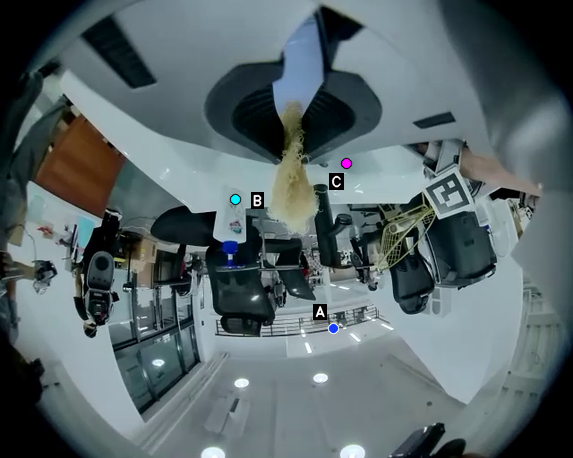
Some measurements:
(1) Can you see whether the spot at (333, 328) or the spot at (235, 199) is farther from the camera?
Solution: The spot at (333, 328).
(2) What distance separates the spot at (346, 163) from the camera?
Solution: 24.3 cm.
